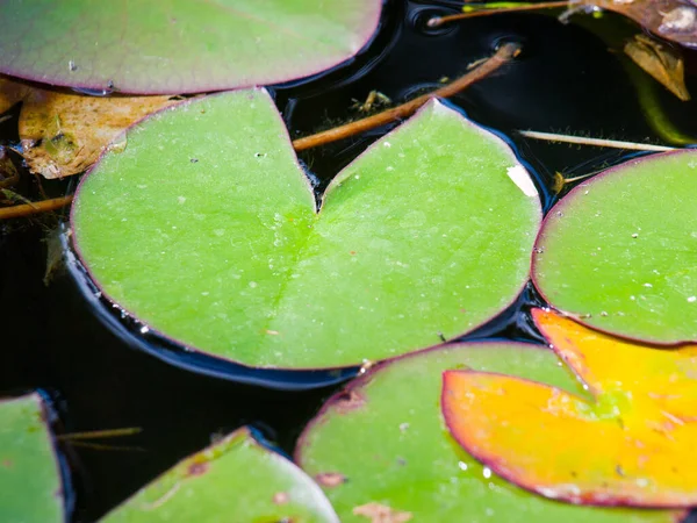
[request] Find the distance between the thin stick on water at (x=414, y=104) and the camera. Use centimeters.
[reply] 31 centimeters
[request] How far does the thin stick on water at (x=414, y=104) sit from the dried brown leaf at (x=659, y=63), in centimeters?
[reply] 9 centimeters
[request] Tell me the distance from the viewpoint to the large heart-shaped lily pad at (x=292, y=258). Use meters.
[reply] 0.26 meters
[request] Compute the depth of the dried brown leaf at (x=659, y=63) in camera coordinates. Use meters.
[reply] 0.32 meters
